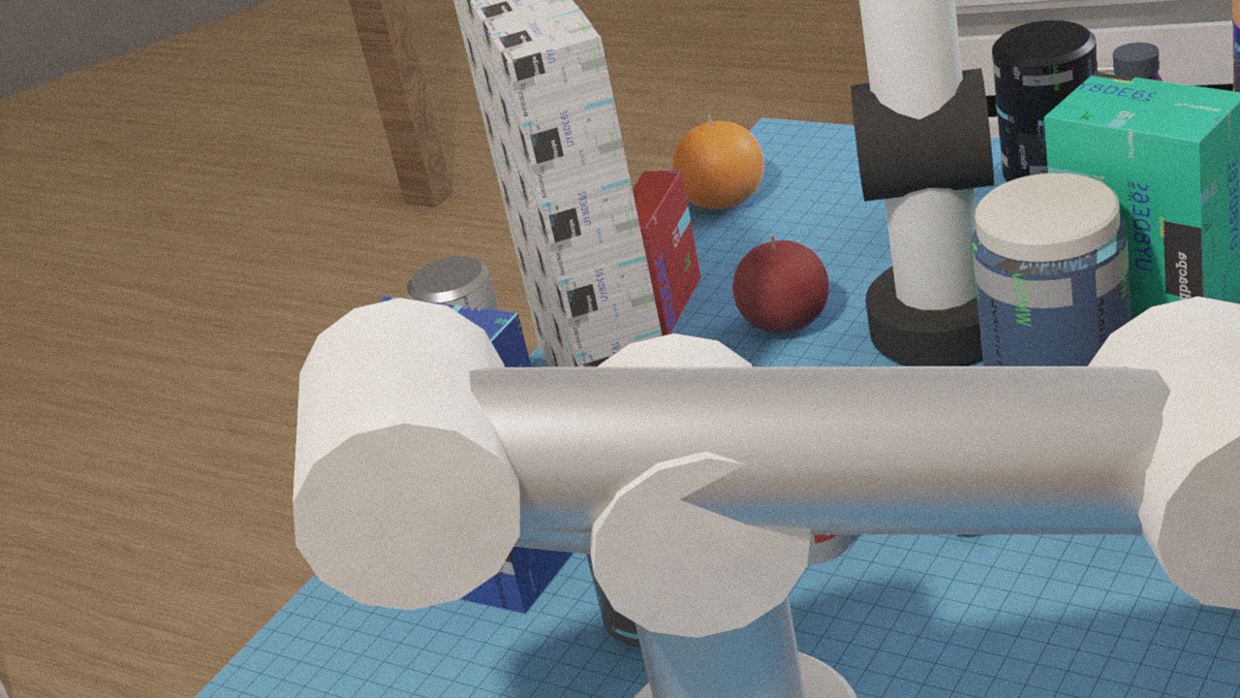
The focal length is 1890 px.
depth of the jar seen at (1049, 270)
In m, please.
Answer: 1.07
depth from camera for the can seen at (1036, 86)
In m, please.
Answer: 1.35
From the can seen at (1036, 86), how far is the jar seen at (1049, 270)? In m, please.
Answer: 0.32
